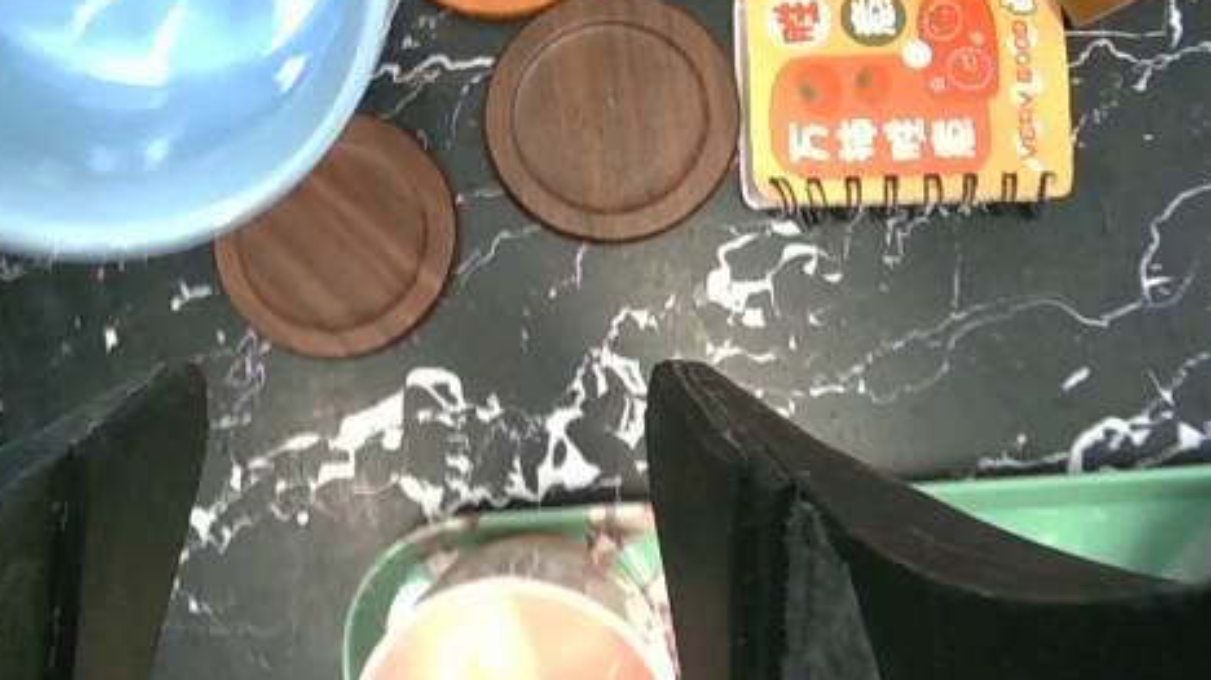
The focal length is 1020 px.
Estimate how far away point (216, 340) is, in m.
0.37
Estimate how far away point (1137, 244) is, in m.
0.34
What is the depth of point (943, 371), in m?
0.34
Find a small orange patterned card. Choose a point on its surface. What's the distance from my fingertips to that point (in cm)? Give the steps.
Where the fingertips would meet: pixel (425, 377), depth ≈ 14.9 cm
Small orange patterned card: pixel (896, 86), depth ≈ 34.2 cm
Forward = object depth − fingertip depth = 34.2 − 14.9 = 19.3 cm
Right of the fingertips ≈ 14.8 cm
Down from the fingertips ≈ -7.6 cm
Straight-line distance = √(forward² + right² + down²) = √(19.3² + 14.8² + (-7.6)²) = 25.5 cm
